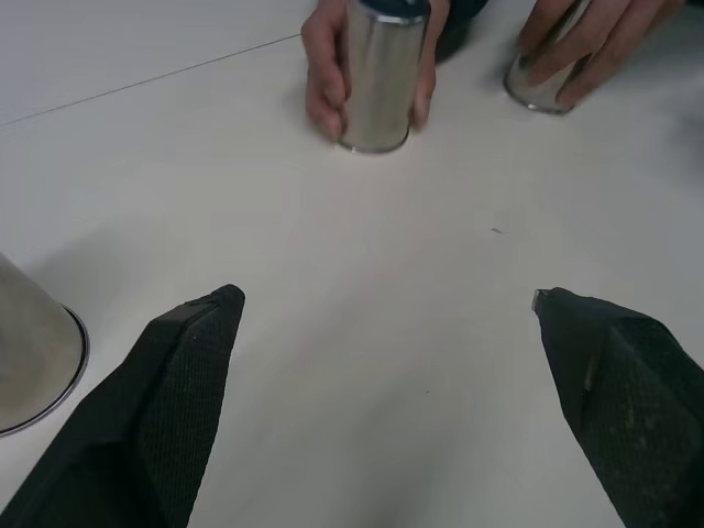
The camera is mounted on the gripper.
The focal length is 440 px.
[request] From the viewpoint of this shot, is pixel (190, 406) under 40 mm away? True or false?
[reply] false
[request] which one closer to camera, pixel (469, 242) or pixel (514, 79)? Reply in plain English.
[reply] Between pixel (514, 79) and pixel (469, 242), the nearer to the camera turns out to be pixel (469, 242).
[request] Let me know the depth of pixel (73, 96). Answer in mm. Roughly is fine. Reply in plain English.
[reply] The camera is separated from pixel (73, 96) by 278 mm.
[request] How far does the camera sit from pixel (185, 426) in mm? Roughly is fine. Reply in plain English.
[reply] In this image, the depth of pixel (185, 426) is roughly 70 mm.
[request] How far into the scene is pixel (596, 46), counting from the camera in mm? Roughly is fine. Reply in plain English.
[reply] Pixel (596, 46) appears at a camera distance of 289 mm.
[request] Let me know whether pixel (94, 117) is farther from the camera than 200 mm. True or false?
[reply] true
